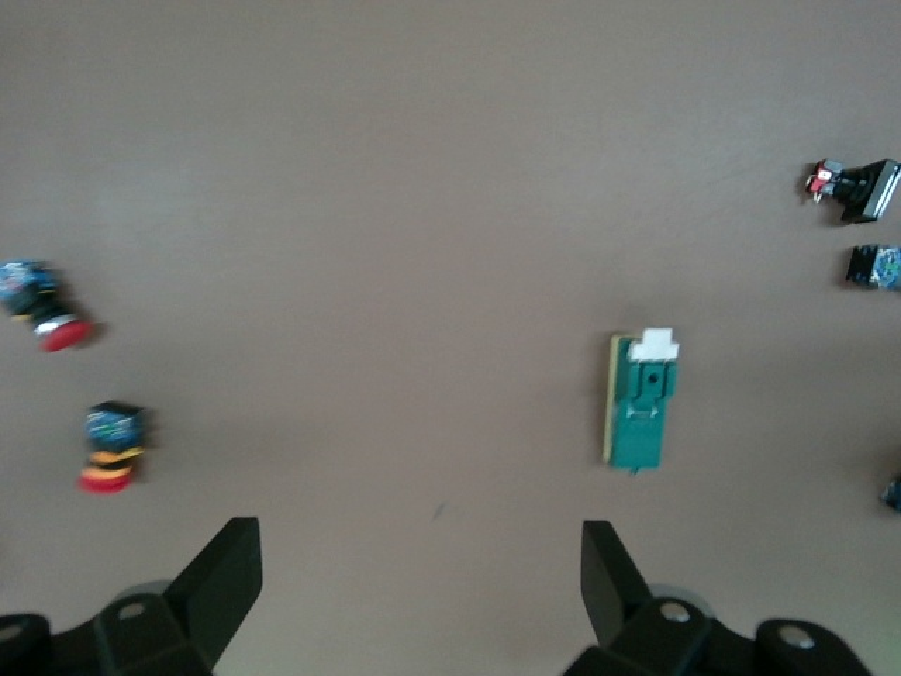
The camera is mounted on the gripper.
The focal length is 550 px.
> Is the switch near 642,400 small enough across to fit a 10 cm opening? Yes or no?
yes
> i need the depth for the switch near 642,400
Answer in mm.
about 469 mm
